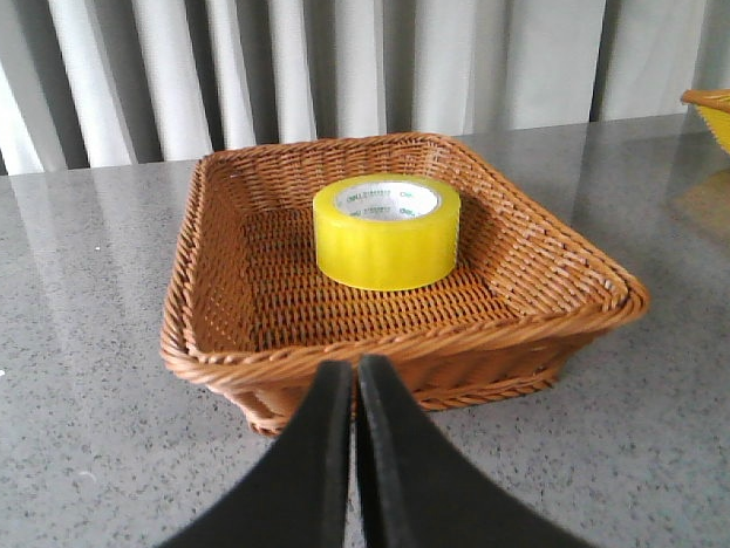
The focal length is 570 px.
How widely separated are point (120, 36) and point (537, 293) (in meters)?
0.577

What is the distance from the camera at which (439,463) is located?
0.075 meters

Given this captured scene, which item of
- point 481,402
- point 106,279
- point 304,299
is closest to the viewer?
point 481,402

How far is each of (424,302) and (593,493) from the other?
0.161 meters

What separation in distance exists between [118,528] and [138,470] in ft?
0.108

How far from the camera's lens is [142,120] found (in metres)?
0.720

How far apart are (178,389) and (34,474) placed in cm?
8.1

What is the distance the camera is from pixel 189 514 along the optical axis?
0.869 feet

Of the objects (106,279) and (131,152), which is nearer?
(106,279)

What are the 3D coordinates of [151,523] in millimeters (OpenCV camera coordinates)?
(-95, 111, 262)

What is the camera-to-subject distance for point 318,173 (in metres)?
0.543

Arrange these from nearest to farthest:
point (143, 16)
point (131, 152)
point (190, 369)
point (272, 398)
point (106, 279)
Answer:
point (190, 369)
point (272, 398)
point (106, 279)
point (143, 16)
point (131, 152)

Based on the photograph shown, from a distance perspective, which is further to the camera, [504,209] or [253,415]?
[504,209]

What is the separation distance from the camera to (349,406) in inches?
3.84

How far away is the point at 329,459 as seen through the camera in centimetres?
7.8

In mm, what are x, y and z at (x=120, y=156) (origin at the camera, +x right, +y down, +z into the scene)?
(-303, -146, 711)

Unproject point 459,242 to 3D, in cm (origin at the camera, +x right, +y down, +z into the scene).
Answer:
(7.6, -2.5, 46.1)

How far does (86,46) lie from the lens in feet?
2.103

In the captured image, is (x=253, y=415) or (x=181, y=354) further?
(x=253, y=415)

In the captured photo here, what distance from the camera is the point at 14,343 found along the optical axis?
0.390 m

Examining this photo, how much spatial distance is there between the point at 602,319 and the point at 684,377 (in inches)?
3.98

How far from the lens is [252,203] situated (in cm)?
53.6

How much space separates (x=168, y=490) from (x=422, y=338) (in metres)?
0.140
